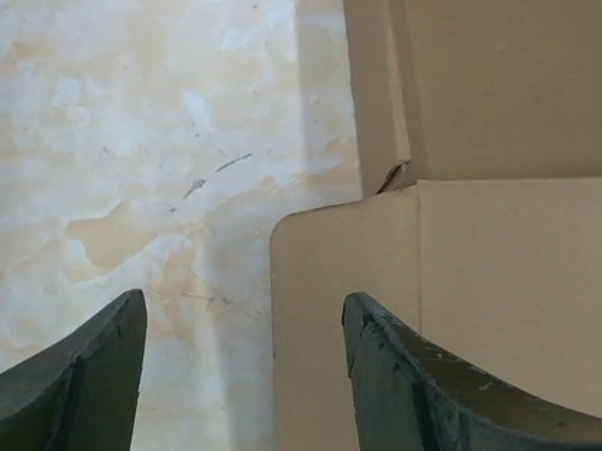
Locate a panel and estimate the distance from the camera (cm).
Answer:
x=544, y=308, 22 cm
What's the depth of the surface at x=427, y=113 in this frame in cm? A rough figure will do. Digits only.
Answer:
30
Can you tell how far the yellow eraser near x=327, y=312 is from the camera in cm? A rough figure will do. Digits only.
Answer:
Yellow eraser not found
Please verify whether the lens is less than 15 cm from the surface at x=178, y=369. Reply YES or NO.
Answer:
NO
